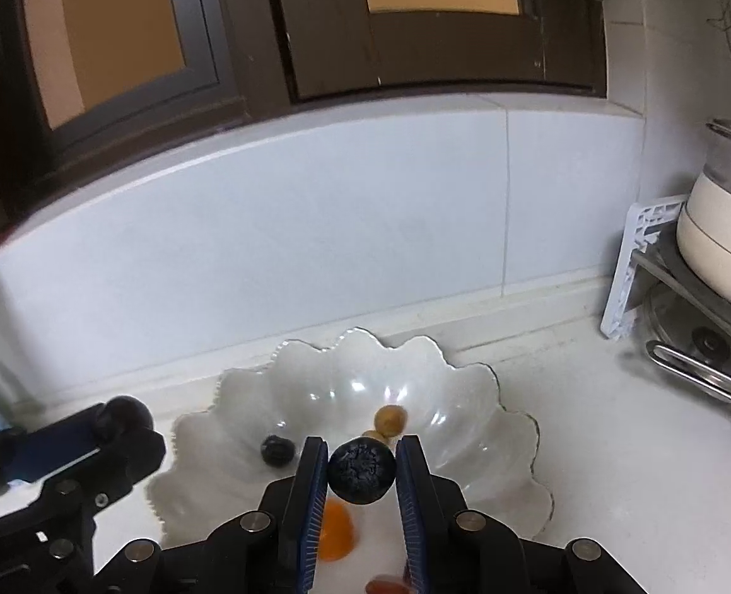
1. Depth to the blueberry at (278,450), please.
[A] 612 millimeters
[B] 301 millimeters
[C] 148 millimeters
B
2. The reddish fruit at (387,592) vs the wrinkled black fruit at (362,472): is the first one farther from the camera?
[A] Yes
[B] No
A
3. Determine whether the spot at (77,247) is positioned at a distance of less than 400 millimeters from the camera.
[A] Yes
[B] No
A
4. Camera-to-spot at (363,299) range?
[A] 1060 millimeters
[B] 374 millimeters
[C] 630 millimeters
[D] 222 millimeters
B
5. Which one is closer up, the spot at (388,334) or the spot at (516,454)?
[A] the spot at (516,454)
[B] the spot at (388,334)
A
